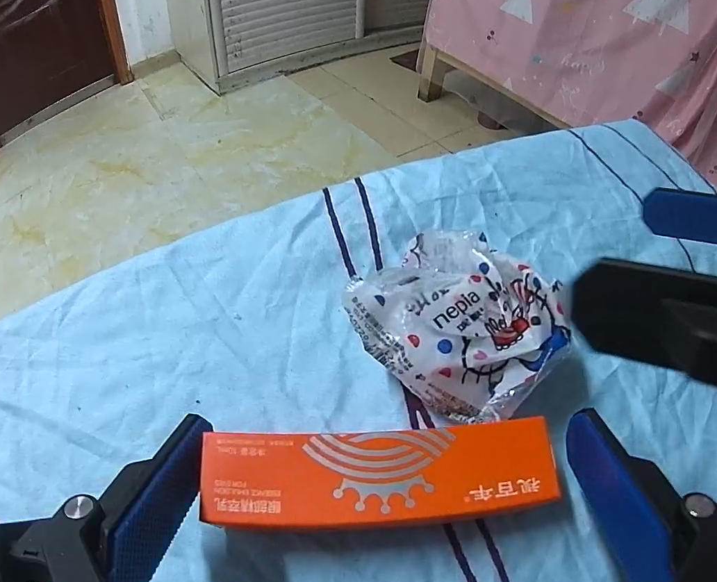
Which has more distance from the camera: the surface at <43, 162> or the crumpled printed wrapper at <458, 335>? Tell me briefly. It's the surface at <43, 162>.
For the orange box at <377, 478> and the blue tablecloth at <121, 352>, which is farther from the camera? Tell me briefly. The blue tablecloth is farther.
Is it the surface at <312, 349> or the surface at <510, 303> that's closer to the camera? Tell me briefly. Closer: the surface at <510, 303>
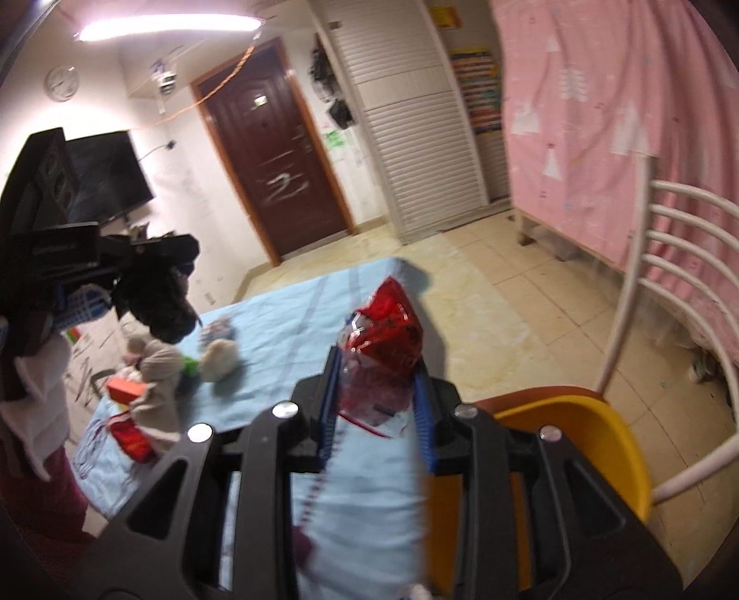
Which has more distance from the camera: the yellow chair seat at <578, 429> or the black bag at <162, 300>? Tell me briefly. It's the yellow chair seat.
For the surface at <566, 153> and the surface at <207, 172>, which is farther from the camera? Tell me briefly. The surface at <207, 172> is farther.
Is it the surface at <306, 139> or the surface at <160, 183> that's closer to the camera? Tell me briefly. Closer: the surface at <160, 183>
